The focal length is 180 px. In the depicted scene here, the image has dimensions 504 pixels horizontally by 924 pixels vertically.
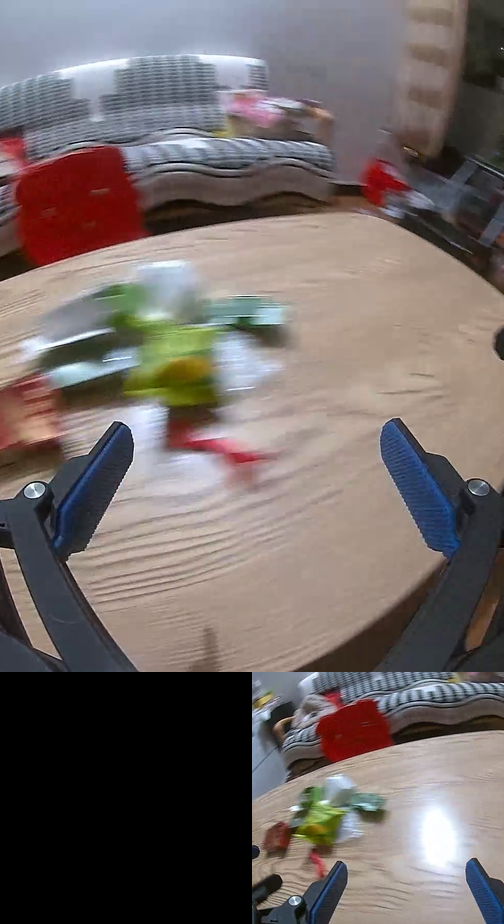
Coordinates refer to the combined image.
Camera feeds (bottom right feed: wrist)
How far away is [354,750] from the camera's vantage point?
0.88 m

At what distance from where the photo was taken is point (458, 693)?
83.0cm

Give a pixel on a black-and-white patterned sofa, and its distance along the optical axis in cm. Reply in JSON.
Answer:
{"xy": [421, 679], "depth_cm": 120.3}

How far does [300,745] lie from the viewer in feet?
3.80

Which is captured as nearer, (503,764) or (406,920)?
(406,920)

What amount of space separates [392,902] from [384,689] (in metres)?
1.49

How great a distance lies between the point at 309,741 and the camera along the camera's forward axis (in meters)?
1.14

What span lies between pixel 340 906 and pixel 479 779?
0.34 metres

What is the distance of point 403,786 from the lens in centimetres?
37.9

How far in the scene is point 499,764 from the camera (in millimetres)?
331

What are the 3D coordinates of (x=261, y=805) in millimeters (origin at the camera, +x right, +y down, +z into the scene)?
(-473, 18, 627)

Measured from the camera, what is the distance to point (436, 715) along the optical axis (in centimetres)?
90.8

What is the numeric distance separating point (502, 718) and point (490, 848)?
100.8 centimetres

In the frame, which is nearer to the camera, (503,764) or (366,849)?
(366,849)

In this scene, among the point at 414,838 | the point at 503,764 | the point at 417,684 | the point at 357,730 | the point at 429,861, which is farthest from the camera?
the point at 417,684

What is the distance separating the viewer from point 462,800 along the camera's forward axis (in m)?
0.29

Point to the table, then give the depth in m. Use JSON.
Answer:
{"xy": [495, 798], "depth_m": 0.269}

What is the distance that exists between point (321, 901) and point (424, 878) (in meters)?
0.18

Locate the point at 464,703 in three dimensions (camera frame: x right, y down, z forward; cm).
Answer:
(44.7, -53.8, 82.7)

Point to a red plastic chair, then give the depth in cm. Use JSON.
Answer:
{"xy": [354, 728], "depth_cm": 84.6}
